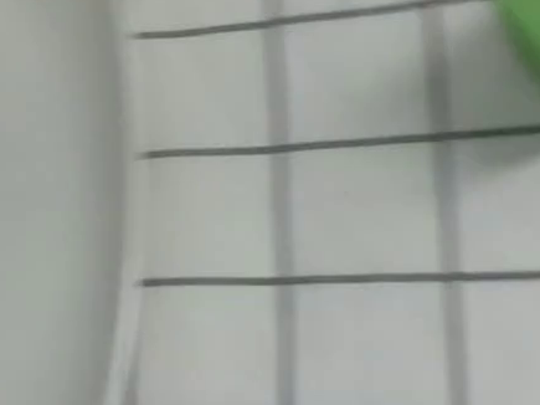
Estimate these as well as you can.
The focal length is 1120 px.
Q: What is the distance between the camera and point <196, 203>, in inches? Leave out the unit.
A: 13.7
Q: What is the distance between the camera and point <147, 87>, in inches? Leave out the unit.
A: 14.4
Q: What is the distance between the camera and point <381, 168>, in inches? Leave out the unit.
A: 13.0
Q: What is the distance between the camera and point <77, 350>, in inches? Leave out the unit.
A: 13.5
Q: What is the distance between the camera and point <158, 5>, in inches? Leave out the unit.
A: 14.7
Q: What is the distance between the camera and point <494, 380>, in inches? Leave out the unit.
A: 11.9
